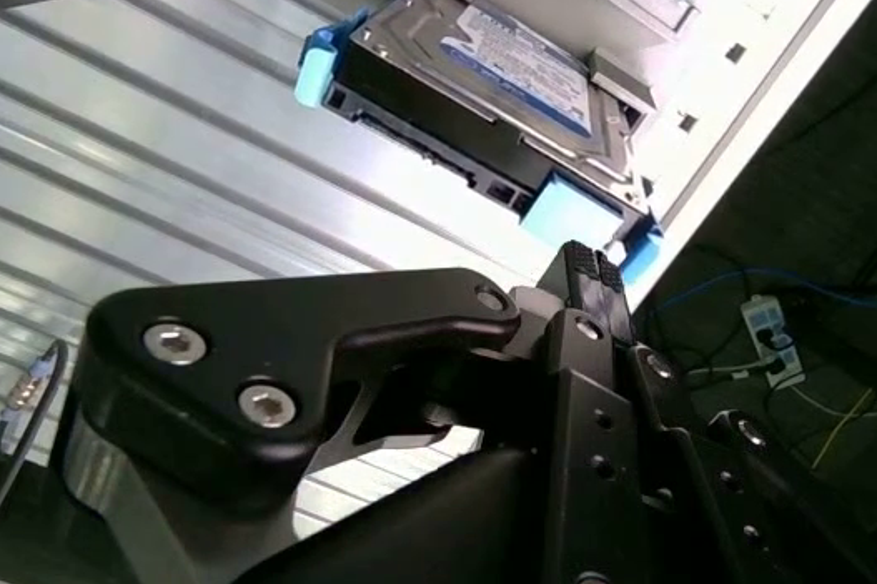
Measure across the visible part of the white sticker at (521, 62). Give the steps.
True size: about 5.7 cm
Edges: (458, 24), (589, 104)
Apparent size = sqrt((589 - 458)^2 + (104 - 24)^2) = 153 px
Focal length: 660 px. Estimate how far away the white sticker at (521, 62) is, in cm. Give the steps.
Depth = focal length * true size / apparent size = 660 * 5.7 / 153 = 24.6 cm
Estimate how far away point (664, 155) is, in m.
0.352
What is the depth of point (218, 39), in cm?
32.7
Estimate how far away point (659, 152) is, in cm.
35.1
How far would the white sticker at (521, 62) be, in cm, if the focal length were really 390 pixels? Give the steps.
Depth = focal length * true size / apparent size = 390 * 5.7 / 153 = 14.5 cm
